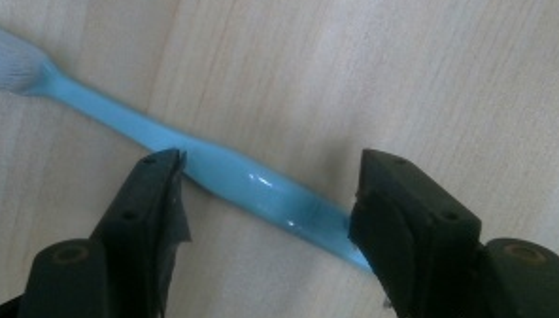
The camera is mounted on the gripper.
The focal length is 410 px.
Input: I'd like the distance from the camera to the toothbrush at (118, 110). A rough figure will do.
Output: It's about 10cm away.
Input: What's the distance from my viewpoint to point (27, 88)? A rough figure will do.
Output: It's 10cm away.
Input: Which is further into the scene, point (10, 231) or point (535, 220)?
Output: Point (535, 220), I'd say.
